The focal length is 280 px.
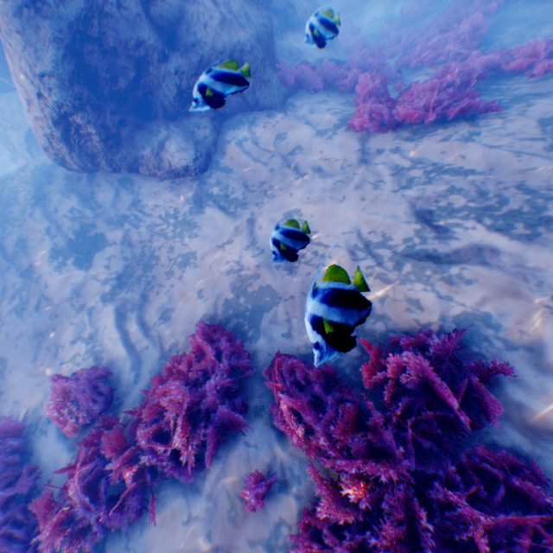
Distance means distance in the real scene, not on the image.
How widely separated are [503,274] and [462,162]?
229 cm

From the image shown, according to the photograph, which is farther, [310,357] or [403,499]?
[310,357]

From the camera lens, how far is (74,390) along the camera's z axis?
4367mm

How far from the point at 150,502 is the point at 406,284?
446 cm

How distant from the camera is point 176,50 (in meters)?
6.94

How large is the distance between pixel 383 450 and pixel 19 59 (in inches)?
369

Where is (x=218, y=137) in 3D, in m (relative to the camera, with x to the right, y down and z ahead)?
(-1.68, -4.00, 7.98)

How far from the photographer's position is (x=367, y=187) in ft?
17.0

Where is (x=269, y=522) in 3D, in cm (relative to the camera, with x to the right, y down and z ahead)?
(-8, 267, 300)

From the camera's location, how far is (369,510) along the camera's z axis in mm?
2416

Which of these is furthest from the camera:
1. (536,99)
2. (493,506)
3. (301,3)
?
(301,3)

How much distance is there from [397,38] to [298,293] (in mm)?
13818

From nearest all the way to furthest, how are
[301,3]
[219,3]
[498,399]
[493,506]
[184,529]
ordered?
1. [493,506]
2. [498,399]
3. [184,529]
4. [219,3]
5. [301,3]

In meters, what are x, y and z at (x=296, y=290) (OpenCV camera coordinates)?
(0.33, 0.23, 4.52)

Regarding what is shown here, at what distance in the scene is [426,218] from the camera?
431cm

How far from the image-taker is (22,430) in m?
5.06

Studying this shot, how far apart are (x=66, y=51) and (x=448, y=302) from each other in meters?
8.67

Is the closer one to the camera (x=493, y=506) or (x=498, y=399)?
(x=493, y=506)

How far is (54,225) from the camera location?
7.60m

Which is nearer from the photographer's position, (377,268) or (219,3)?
(377,268)

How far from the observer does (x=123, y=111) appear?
284 inches

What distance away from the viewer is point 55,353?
20.0 feet

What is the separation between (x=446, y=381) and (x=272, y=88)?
8.32 m
